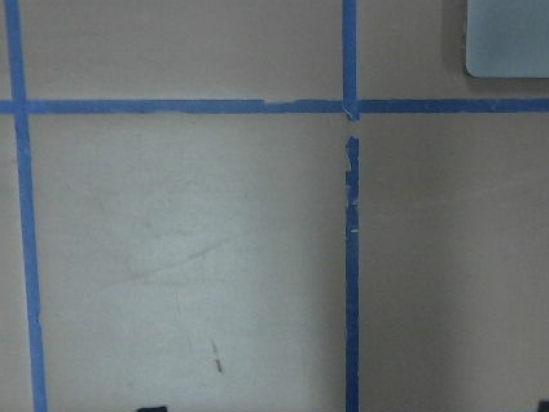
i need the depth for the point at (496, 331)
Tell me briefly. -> That's 0.455 metres.
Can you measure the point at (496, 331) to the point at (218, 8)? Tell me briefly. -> I get 0.321 metres.
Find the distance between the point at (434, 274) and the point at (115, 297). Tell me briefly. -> The distance is about 0.245 metres.
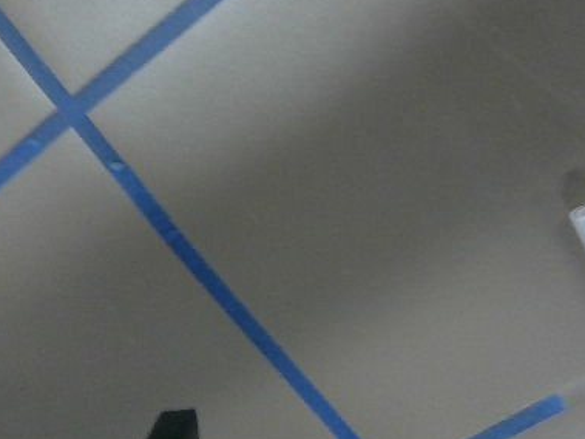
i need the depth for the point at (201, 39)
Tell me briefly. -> That's 0.324 metres.
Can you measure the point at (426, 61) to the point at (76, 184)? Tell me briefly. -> I get 0.187 metres.
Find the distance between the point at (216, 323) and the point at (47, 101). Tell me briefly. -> The distance is about 0.140 metres.
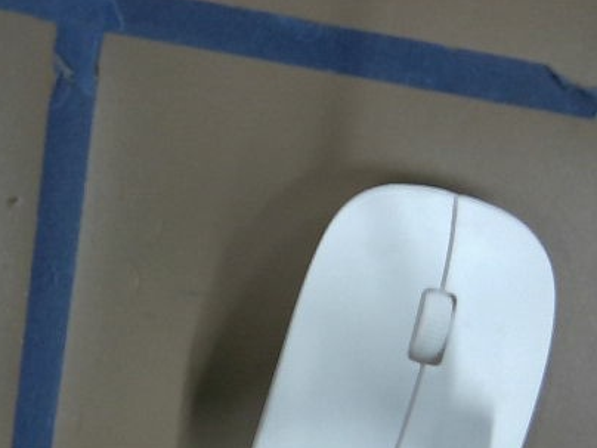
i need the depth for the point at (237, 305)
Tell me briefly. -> That's 0.161 metres.
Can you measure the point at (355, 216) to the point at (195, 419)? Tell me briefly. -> I get 0.067 metres.
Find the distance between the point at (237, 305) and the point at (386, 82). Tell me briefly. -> The distance is about 0.061 metres.
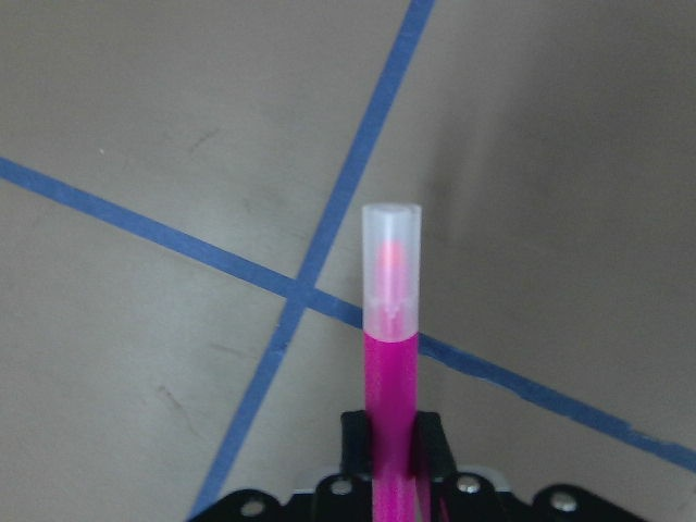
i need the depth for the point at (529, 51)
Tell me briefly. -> That's 0.217 metres.
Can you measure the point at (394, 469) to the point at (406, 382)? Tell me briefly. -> I get 0.026 metres.
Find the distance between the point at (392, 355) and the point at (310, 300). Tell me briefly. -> The distance is about 0.096 metres.
